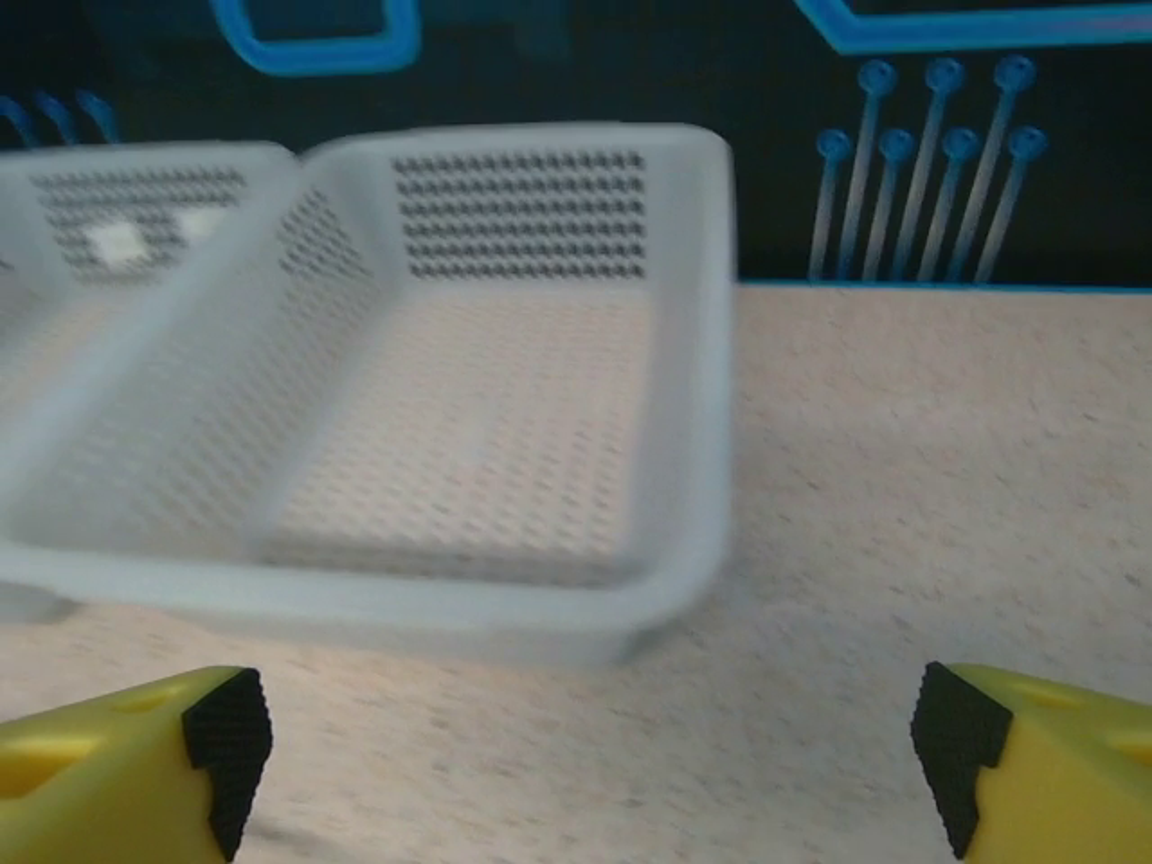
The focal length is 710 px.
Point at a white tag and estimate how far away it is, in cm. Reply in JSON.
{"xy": [117, 242], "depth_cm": 51.3}
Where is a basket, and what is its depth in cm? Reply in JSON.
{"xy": [418, 414], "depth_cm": 40.6}
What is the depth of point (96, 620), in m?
0.331
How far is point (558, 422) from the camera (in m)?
0.392
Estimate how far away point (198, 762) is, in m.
0.080
